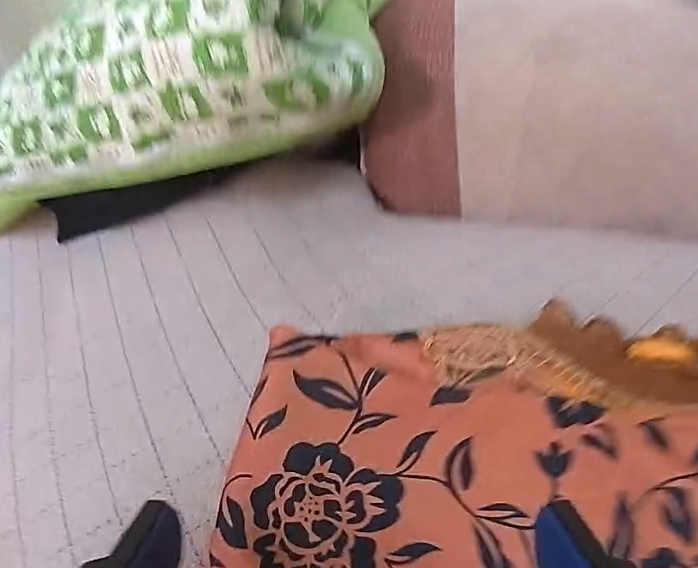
Is the folded orange floral garment at [441, 549] nearer than 26 cm to the camera or not? Write 1 for yes and 0 for no. Answer: 1
What's the front-to-back distance from pixel [420, 529] to pixel [438, 211], relative to the camera, in cm? Answer: ~28.5 cm
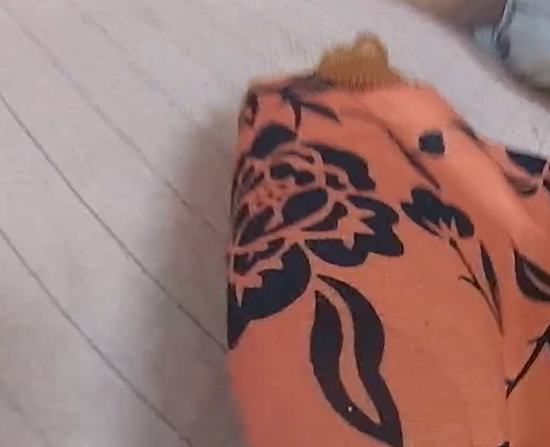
Is pixel [313, 295] nearer than 6 cm to the camera or not? Write 1 for yes and 0 for no. Answer: 0
What's the front-to-back distance from pixel [210, 292] to pixel [110, 10], relative to the camera, in cm? Answer: ~7.3 cm
